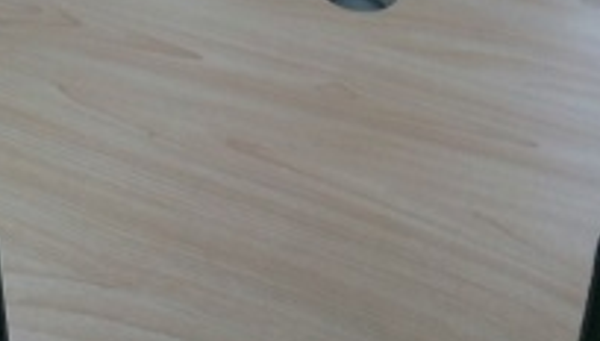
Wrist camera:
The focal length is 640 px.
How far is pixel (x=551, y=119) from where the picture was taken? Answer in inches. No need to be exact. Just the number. 13
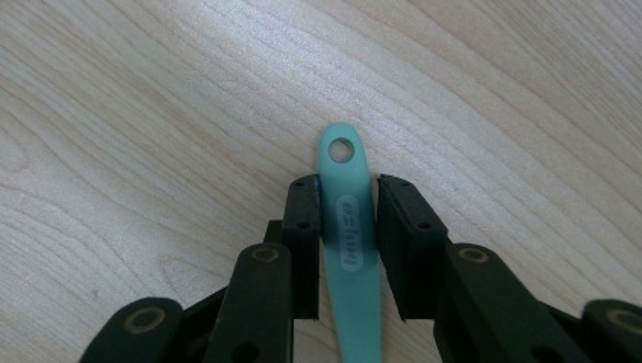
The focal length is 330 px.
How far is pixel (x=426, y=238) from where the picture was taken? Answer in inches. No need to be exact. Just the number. 3
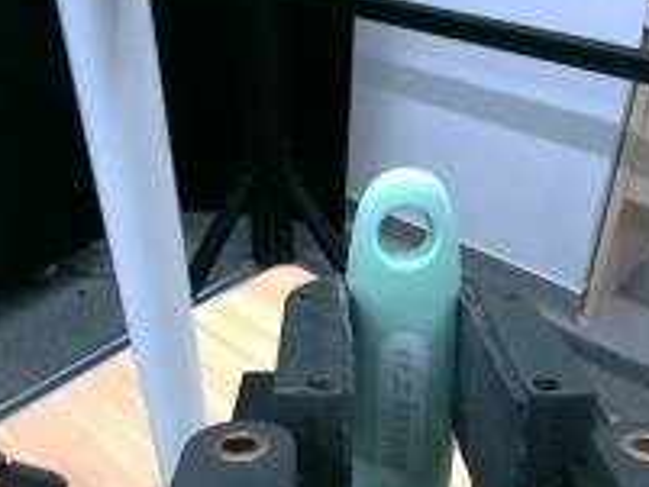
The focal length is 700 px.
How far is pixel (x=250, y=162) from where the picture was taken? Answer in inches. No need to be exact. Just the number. 66
